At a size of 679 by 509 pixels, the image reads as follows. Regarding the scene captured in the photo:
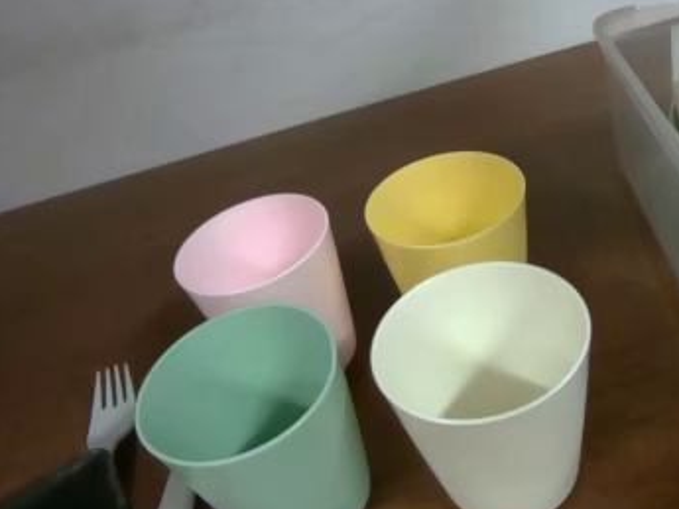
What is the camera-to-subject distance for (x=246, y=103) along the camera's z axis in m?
0.609

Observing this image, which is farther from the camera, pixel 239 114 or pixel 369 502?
pixel 239 114

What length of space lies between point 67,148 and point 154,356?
0.984 ft

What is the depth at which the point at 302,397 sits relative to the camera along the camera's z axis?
0.297 meters

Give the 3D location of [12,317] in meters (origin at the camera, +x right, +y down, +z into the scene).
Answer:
(-0.233, 0.046, 0.501)

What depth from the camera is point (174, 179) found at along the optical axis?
612 mm

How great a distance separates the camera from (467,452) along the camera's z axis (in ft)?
0.673

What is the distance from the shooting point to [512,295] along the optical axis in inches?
9.66

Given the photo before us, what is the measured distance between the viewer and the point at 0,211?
0.663m

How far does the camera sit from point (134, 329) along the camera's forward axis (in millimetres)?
441

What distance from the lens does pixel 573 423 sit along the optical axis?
212mm

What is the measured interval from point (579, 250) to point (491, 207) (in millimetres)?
80

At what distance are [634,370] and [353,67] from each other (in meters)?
0.403

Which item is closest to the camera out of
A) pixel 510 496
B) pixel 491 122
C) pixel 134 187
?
pixel 510 496

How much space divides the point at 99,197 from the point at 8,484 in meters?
0.319

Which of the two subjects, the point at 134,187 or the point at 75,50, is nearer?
the point at 75,50

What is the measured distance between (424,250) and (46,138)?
0.470 meters

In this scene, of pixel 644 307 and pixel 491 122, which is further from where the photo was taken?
pixel 491 122

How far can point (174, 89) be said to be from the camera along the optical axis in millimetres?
598

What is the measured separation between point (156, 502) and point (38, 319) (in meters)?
0.222

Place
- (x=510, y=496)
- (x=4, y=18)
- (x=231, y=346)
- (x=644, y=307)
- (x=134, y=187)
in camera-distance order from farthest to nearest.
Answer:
(x=134, y=187) → (x=4, y=18) → (x=644, y=307) → (x=231, y=346) → (x=510, y=496)

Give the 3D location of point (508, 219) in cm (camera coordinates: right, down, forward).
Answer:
(7.5, -1.5, 27.3)

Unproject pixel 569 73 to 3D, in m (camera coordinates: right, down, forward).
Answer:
(0.205, -0.162, 0.546)
